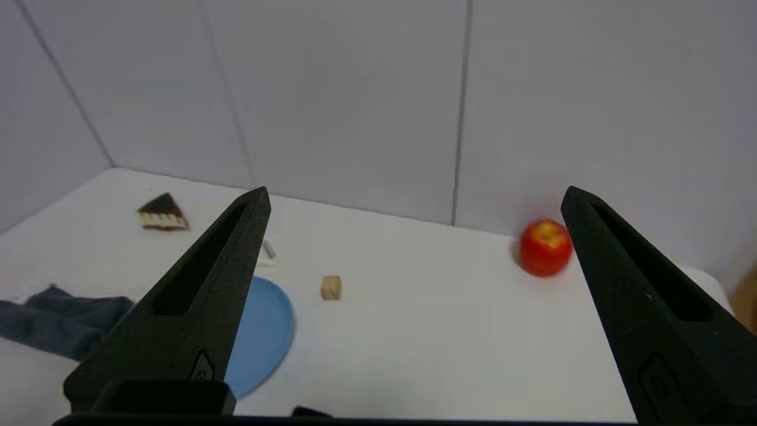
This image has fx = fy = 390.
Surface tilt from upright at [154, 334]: 83 deg
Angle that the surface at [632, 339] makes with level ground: 88 deg
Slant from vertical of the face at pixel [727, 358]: 82 deg
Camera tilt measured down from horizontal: 38 deg
